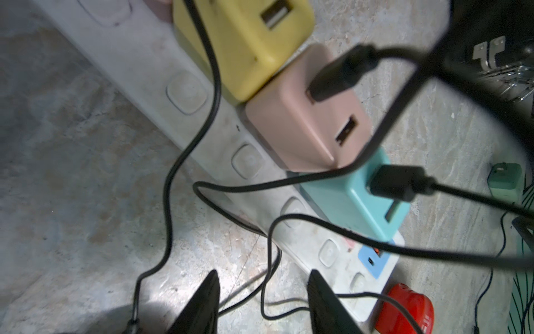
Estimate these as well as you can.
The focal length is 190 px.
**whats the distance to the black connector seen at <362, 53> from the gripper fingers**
Approximately 95 mm.

